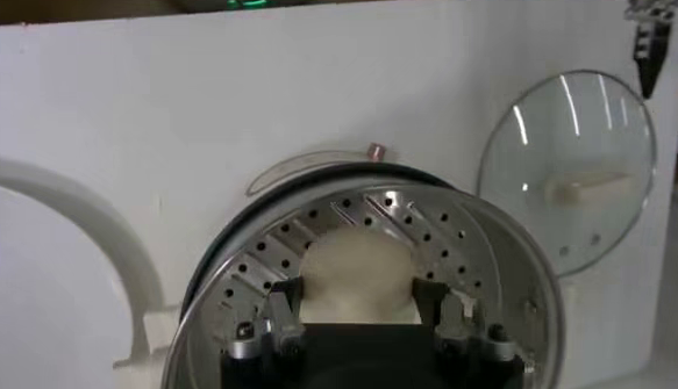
Depth reading at the surface at (179, 240)?
a: 60 cm
b: 42 cm
c: 86 cm
b: 42 cm
Tell me how far into the scene the cover at (570, 168) sits, measured from the camera.
a: 52 cm
b: 11 cm
c: 24 cm
a: 52 cm
Tell me how far it is between the surface at (323, 80) and the steamer floor at (476, 261).
a: 6 cm
b: 3 cm
c: 25 cm
d: 12 cm
c: 25 cm
how about the surface at (322, 47), is it farther than 80 cm from the camera
a: Yes
b: No
b: No
Compute the depth difference, the surface at (349, 109) minus the steamer floor at (476, 261).
a: 25 cm
b: 9 cm
c: 15 cm
d: 41 cm
b: 9 cm
Report the depth value at the surface at (230, 95).
a: 68 cm
b: 40 cm
b: 40 cm
Check which of the surface at (323, 80) and the surface at (384, 225) is farther from the camera.
a: the surface at (323, 80)
b: the surface at (384, 225)
a: the surface at (323, 80)
please estimate depth for the surface at (254, 358)
a: 24 cm
b: 14 cm
b: 14 cm
